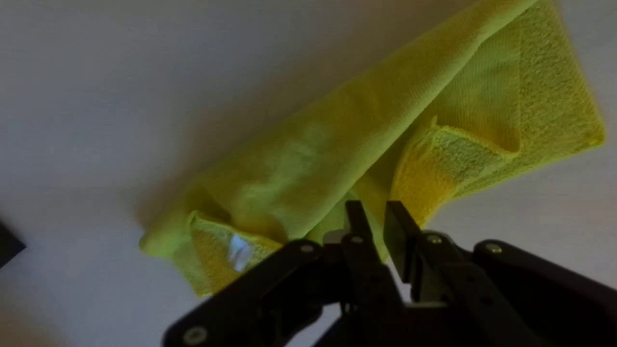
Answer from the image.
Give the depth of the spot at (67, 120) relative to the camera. 11.6 in
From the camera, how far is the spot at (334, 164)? 9.0 in
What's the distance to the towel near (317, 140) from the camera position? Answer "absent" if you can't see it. 9.1 in
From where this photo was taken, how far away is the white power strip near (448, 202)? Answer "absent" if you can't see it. absent
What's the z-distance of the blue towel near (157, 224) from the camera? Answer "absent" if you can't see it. absent
